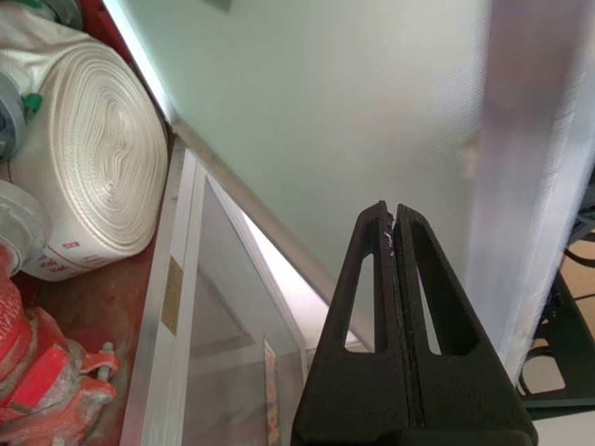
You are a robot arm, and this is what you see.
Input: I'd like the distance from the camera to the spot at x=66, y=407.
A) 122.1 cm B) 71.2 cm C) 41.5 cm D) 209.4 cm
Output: C
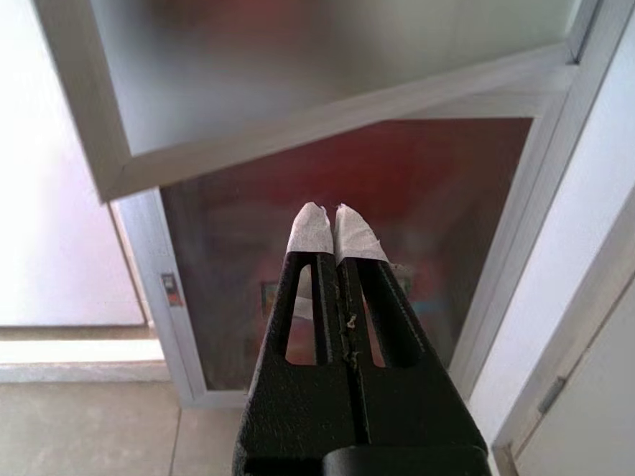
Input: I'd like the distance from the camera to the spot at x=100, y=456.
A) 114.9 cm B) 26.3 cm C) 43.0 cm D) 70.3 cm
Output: A
